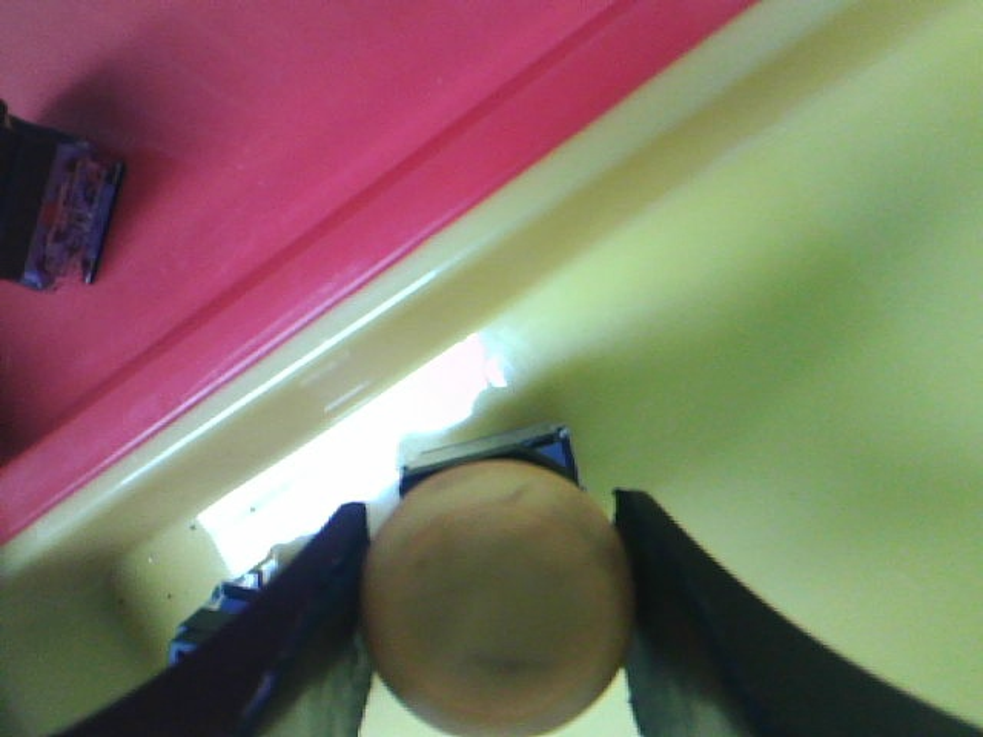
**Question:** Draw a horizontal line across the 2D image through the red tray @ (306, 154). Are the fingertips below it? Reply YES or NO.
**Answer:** YES.

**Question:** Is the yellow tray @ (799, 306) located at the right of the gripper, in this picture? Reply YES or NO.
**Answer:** YES.

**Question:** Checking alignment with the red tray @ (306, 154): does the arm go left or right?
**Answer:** Left.

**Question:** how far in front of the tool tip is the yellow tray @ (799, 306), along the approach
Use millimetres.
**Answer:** 74 millimetres along the approach axis.

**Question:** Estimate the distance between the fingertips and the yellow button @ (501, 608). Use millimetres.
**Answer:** 23 millimetres in a straight line.

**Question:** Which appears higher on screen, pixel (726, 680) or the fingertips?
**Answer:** In the image, the fingertips appear higher than pixel (726, 680).

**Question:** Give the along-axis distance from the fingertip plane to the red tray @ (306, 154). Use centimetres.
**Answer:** About 9.8 centimetres.

